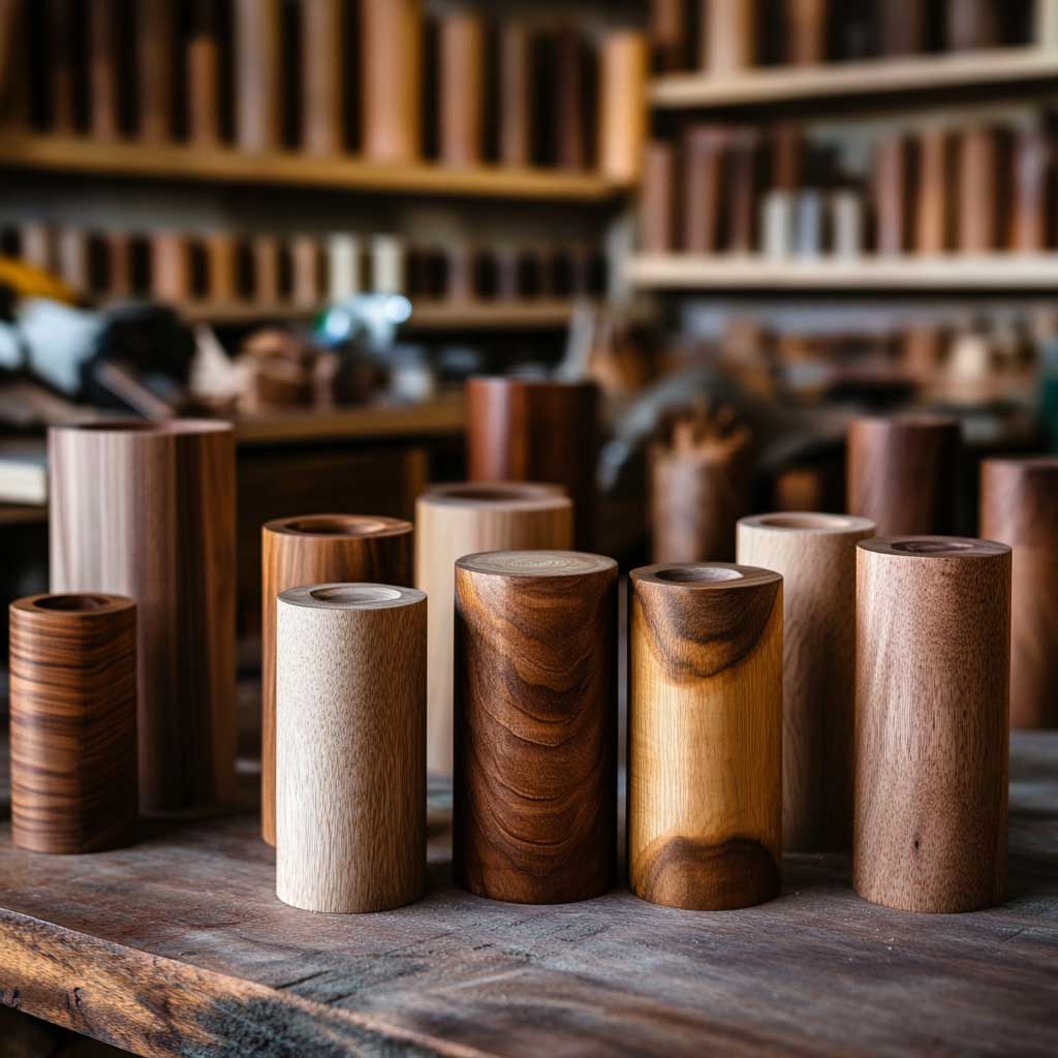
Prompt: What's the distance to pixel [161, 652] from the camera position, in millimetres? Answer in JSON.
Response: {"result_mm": 1116}

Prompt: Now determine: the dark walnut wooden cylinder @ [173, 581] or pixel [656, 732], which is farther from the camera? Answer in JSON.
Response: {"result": "dark walnut wooden cylinder @ [173, 581]"}

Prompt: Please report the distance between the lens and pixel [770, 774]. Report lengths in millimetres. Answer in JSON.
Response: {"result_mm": 976}

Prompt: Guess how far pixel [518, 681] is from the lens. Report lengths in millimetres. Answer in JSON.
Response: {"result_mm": 960}

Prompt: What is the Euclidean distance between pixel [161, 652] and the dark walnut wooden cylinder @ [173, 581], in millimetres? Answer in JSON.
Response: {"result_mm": 35}

